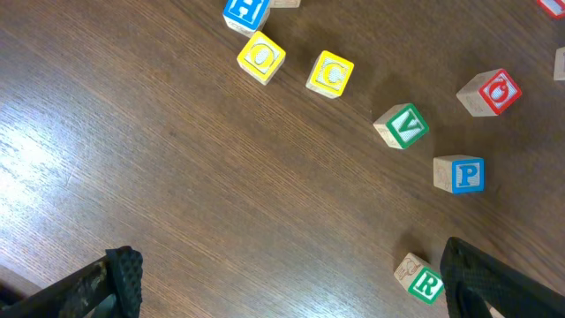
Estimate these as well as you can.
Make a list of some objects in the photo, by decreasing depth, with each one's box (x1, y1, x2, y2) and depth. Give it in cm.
1. blue letter block: [452, 158, 485, 193]; 25.9 cm
2. green letter block: [373, 103, 429, 149]; 25.1 cm
3. red letter block: [456, 69, 522, 117]; 25.1 cm
4. yellow letter block: [306, 50, 354, 99]; 24.4 cm
5. yellow letter block: [237, 32, 286, 85]; 24.0 cm

